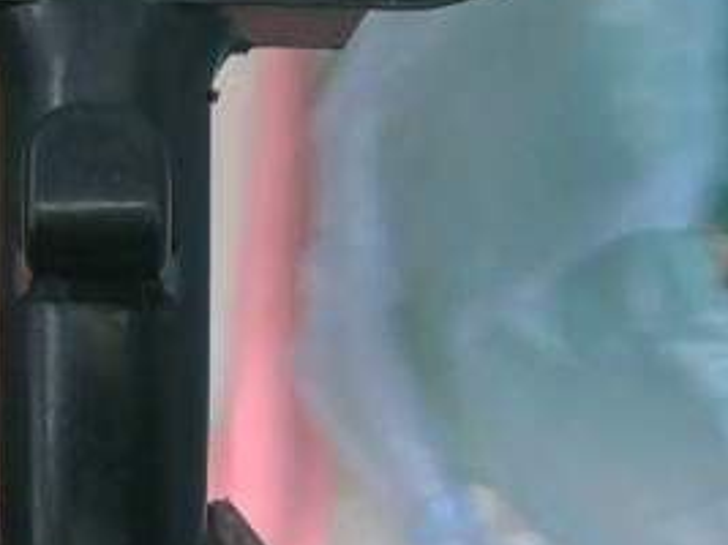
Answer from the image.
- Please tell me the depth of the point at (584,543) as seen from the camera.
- 0.253 meters
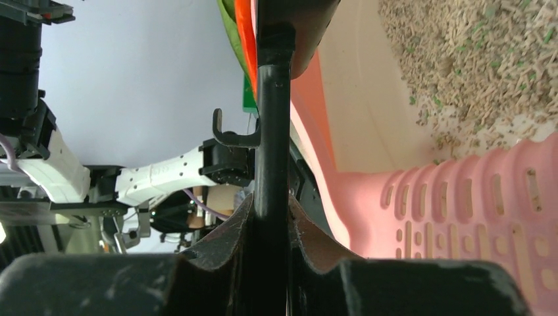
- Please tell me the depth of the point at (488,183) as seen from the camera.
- 0.112 meters
